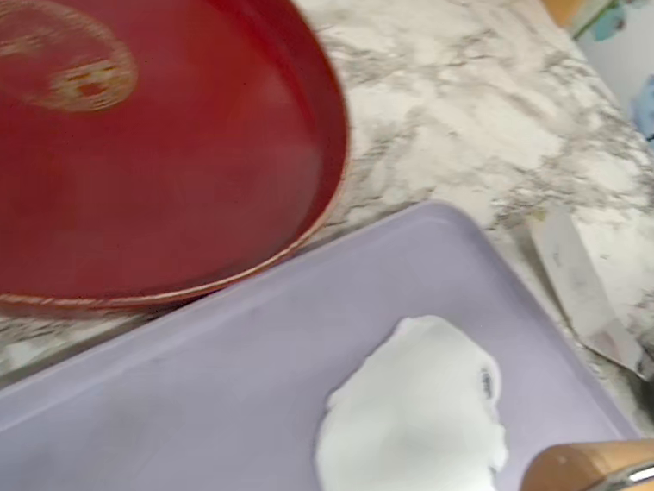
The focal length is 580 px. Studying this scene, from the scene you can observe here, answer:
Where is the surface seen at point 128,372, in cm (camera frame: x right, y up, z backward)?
(-7.7, -5.0, -26.1)

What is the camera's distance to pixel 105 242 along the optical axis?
0.290 meters

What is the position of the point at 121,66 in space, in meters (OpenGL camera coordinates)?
(-0.102, 0.088, -0.353)

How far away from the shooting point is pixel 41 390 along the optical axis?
9.49 inches

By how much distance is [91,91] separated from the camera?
0.335m

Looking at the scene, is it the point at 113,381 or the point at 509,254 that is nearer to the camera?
the point at 113,381

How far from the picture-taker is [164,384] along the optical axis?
0.863 feet

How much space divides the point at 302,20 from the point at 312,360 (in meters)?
0.215

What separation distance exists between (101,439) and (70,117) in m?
0.152

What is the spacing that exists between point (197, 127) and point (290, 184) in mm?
56

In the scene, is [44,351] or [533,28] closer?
[44,351]

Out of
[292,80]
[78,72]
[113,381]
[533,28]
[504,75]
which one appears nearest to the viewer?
[113,381]

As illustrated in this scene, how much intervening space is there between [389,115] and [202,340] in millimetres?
235

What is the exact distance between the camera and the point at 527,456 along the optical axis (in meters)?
0.314

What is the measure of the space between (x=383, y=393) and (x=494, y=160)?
0.826ft

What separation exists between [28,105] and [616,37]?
2.287 ft

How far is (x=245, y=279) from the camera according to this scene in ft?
0.987

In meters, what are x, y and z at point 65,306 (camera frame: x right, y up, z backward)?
(-0.093, -0.023, -0.245)

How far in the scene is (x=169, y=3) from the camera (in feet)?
1.311

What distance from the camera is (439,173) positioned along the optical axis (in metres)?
0.434

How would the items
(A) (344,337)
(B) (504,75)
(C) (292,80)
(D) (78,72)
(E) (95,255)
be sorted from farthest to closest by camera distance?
(B) (504,75) > (C) (292,80) > (D) (78,72) > (A) (344,337) > (E) (95,255)

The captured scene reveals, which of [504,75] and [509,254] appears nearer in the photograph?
[509,254]

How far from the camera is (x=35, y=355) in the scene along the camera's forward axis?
0.835ft
